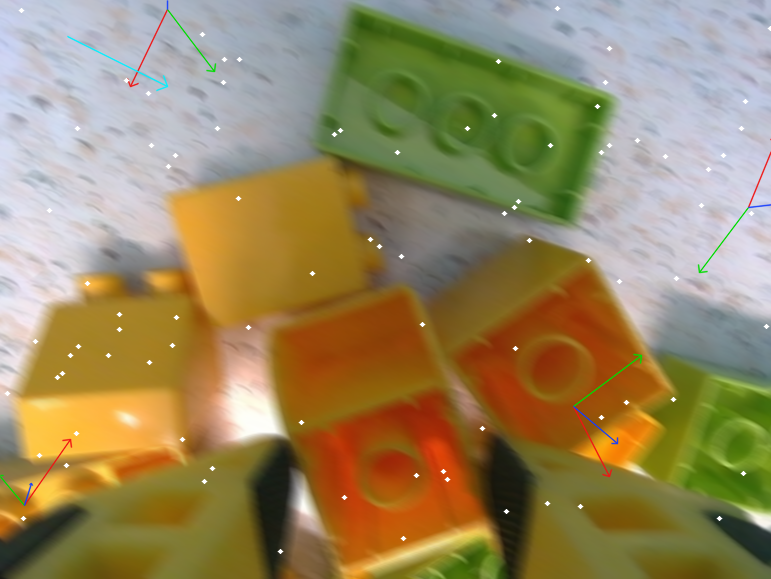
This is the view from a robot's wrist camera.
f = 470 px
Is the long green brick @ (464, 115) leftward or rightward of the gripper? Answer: right
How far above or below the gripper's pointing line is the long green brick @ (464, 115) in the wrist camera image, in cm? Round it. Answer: up: 6
